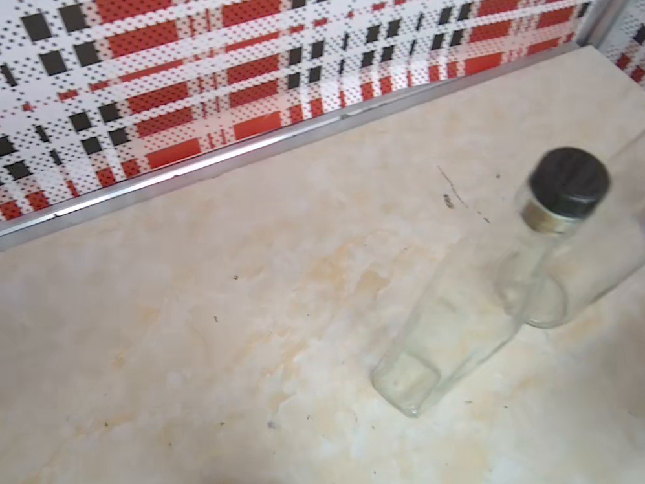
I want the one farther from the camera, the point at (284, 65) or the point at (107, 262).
the point at (284, 65)
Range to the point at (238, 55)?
0.502 m
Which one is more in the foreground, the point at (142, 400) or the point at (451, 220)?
the point at (142, 400)
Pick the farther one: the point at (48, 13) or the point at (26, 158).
the point at (26, 158)
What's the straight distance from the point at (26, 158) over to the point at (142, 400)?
0.281 m
